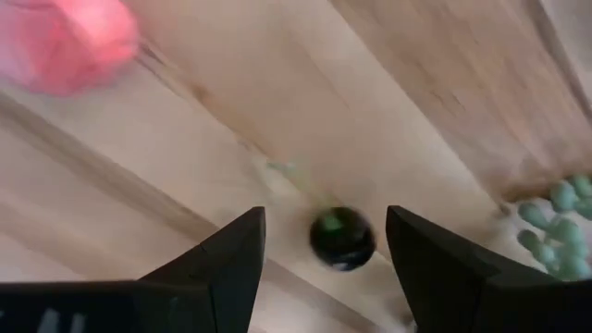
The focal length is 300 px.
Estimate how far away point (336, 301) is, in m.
0.157
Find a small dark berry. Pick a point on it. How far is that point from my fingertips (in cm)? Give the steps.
Where the fingertips would meet: at (330, 218), depth ≈ 10.9 cm
Small dark berry: at (342, 237), depth ≈ 11.6 cm
Forward = object depth - fingertip depth = 11.6 - 10.9 = 0.7 cm
Right of the fingertips ≈ 0.5 cm
Down from the fingertips ≈ 0.8 cm
Straight-line distance = √(forward² + right² + down²) = √(0.7² + 0.5² + 0.8²) = 1.2 cm
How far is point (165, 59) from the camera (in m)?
0.091
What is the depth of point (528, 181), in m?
0.128
